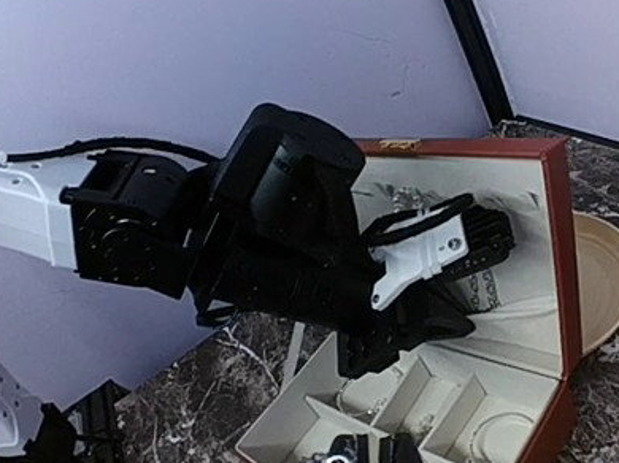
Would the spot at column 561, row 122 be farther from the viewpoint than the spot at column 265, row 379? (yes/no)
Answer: yes
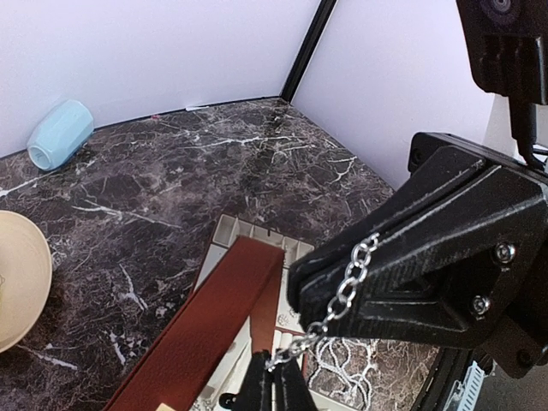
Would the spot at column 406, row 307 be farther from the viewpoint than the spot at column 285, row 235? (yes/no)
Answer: no
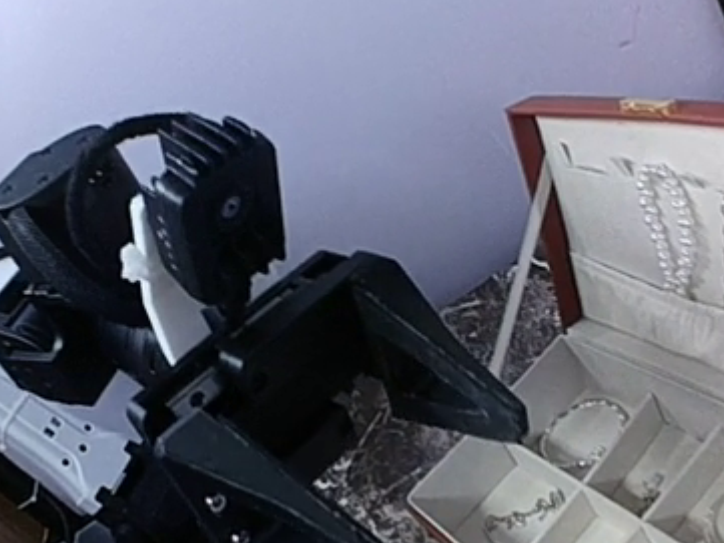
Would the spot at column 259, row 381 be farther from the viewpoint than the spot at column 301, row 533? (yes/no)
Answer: yes
